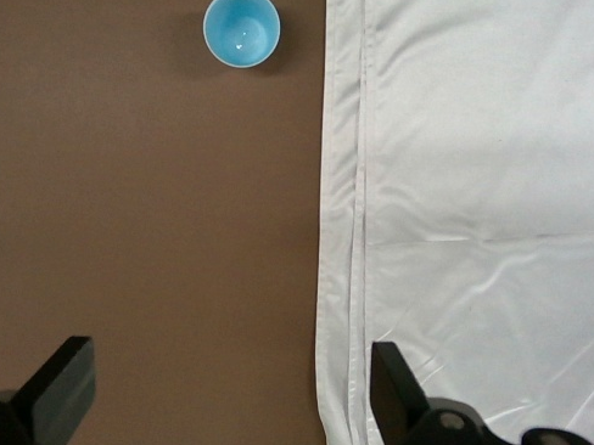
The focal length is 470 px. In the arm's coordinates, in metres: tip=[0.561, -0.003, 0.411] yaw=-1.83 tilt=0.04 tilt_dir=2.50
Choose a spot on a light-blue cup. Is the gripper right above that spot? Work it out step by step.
Light-blue cup: pixel (241, 24)
Where the gripper would land: (259, 195)
Error right in the picture ≈ -0.017 m
Error up in the picture ≈ 0.197 m
Picture right, in the arm's axes = (cos(yaw), sin(yaw)) = (cos(-1.83), sin(-1.83)) = (-0.256, -0.967)
Picture up, in the arm's axes = (-sin(yaw), cos(yaw)) = (0.967, -0.256)
Move = error right * picture right + error up * picture up = -0.017 * (-0.256, -0.967) + 0.197 * (0.967, -0.256) = (0.195, -0.034) m
Goal = tip + move = (0.561, -0.003) + (0.195, -0.034) = (0.756, -0.037) m
Distance to move = sqrt(0.195^2 + (-0.034)^2) = 0.198 m
Lined up (within 0.02 m)? 0.198 >= 0.02, so no
